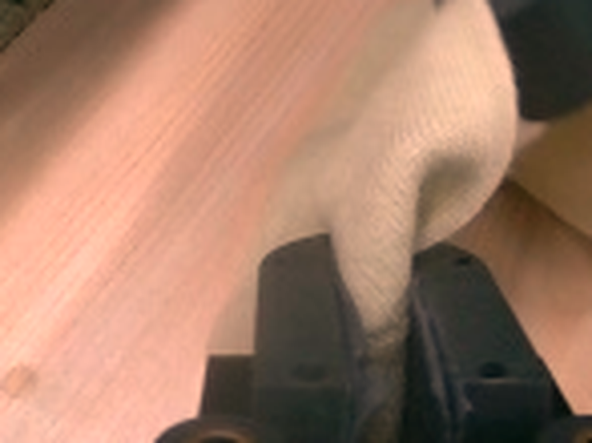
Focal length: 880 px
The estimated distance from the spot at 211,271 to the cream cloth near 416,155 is 7.6 centimeters.
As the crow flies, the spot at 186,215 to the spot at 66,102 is 3.9 centimeters.
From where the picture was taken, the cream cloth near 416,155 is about 9.6 centimeters away.
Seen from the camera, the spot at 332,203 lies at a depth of 11.0 centimeters.
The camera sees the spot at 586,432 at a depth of 7.3 centimeters.
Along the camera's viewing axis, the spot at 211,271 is 16.4 centimeters out.
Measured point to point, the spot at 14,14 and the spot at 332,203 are 11.0 centimeters apart.
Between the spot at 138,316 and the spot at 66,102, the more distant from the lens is the spot at 66,102.
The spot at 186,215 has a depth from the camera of 17.0 centimeters.
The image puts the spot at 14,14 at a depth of 18.8 centimeters.
